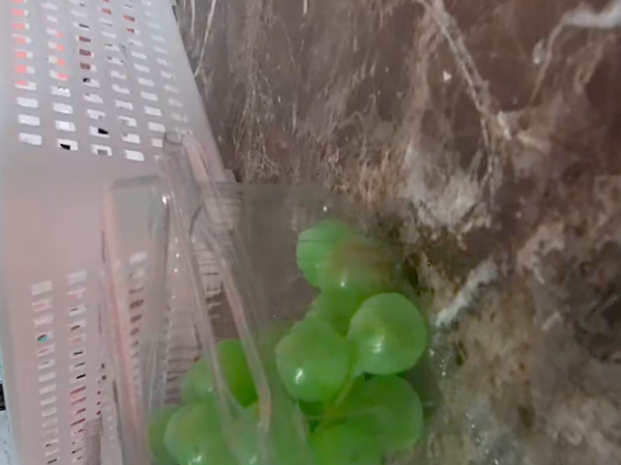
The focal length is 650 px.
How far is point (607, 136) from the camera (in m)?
0.112
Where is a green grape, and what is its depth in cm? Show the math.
Pixel: (334, 366)
Edges: (284, 337), (343, 388)
Span in pixels = √((343 − 284)² + (388 − 337)²) = 78 px
Physical span ≈ 1.8 cm
Distance from the camera = focal length × physical span ÷ span in pixels = 650 × 1.8 ÷ 78 = 15.0 cm
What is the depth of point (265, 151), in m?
0.274
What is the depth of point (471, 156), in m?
0.147
